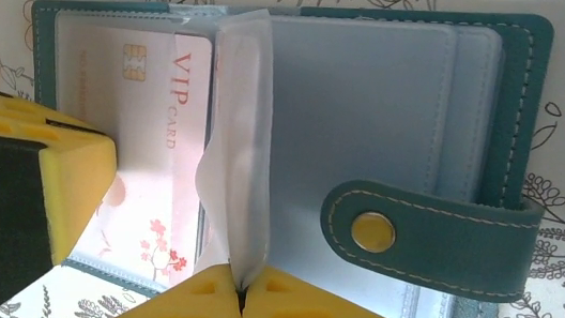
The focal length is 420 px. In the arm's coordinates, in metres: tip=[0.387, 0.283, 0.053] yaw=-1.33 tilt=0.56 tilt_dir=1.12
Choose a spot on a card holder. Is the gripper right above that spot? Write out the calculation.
Card holder: at (523, 85)
Spot straight below the gripper: (287, 240)
Offset right in the picture ≈ 0.057 m
Offset up in the picture ≈ 0.044 m
Picture right, in the arm's axes = (cos(yaw), sin(yaw)) = (cos(-1.33), sin(-1.33)) = (0.238, -0.971)
Picture up, in the arm's axes = (-sin(yaw), cos(yaw)) = (0.971, 0.238)
Move = offset right · picture right + offset up · picture up = 0.057 · (0.238, -0.971) + 0.044 · (0.971, 0.238) = (0.056, -0.045) m
Goal = tip + move = (0.387, 0.283) + (0.056, -0.045) = (0.443, 0.238) m
Distance to move = √(0.056² + (-0.045)²) = 0.072 m
Lined up (within 0.02 m)? 0.072 ≥ 0.02, so no
